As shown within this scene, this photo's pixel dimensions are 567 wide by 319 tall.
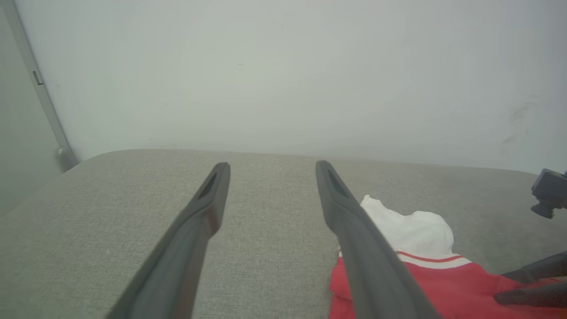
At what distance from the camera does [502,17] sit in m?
0.499

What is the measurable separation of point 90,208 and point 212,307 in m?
0.231

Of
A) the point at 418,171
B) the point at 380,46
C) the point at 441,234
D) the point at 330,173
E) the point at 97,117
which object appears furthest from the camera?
the point at 97,117

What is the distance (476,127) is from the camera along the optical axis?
0.636 meters

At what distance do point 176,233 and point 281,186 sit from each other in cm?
29.5

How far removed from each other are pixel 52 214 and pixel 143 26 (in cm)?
45.0

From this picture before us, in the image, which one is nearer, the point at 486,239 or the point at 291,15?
the point at 486,239

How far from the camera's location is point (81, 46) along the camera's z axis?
0.521 m

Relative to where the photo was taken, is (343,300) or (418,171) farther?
(418,171)

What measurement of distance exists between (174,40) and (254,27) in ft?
0.660

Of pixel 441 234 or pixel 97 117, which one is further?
pixel 97 117

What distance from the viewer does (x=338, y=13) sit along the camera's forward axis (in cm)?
49.9

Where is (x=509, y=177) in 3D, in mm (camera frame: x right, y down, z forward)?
(515, 58, 463)

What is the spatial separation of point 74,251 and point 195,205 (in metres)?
0.269

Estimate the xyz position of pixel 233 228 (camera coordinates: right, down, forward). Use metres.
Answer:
(-0.061, 0.096, 0.271)

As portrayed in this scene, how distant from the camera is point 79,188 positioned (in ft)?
1.080

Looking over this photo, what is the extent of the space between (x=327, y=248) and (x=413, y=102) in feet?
1.745

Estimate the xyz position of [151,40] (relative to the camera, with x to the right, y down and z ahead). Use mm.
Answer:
(-320, -276, 520)

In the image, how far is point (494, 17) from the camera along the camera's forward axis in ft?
1.638

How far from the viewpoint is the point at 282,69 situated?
55.6 cm

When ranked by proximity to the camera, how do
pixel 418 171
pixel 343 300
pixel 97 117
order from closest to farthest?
pixel 343 300 < pixel 418 171 < pixel 97 117

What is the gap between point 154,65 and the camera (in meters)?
0.549

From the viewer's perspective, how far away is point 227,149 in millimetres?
662
